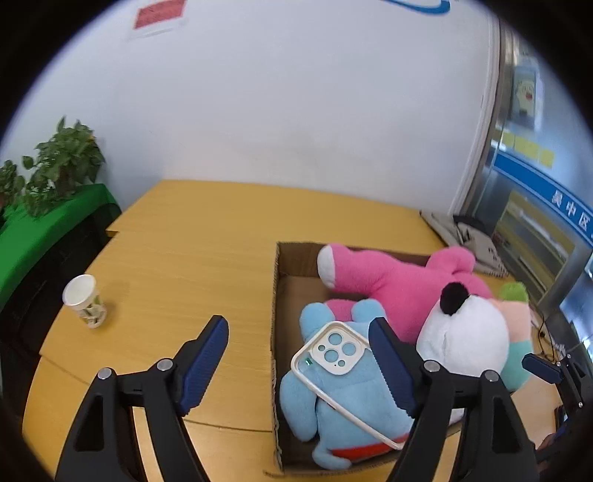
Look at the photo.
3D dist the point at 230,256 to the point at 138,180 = 62.9 cm
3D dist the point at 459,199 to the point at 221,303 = 106.6 cm
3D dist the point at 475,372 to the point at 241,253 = 46.5 cm
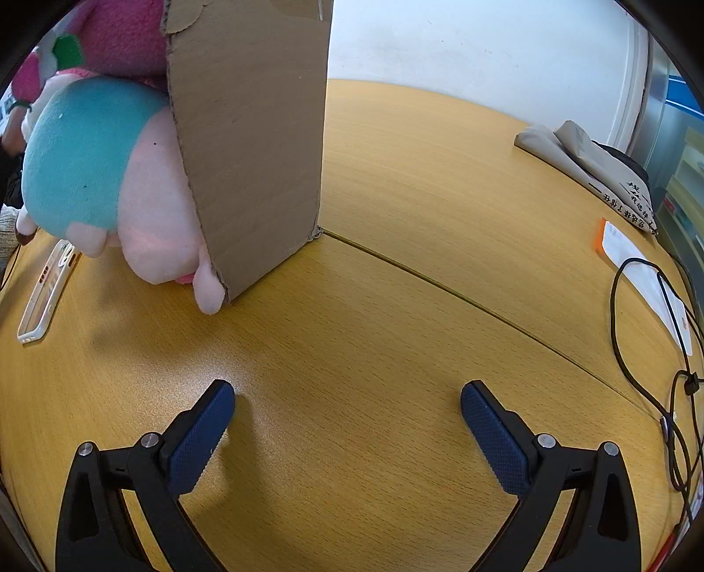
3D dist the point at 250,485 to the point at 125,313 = 13.5 cm
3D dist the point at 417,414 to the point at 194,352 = 10.9 cm
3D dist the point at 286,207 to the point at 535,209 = 22.9 cm
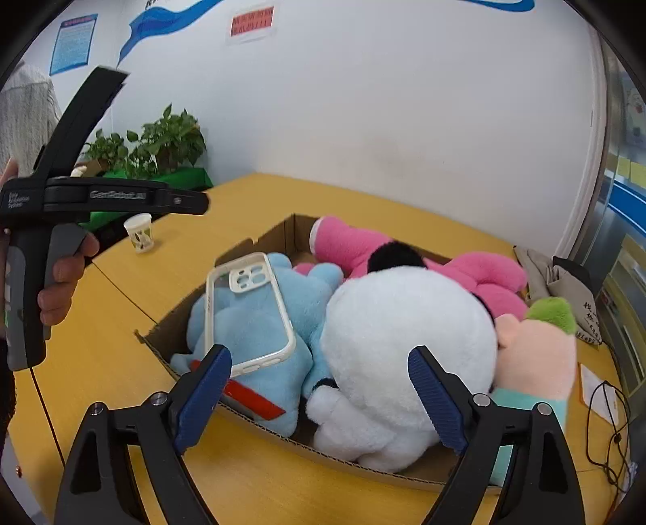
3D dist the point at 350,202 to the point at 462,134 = 44.0 cm
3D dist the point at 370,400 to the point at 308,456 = 8.8 cm
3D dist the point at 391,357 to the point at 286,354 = 7.1 cm
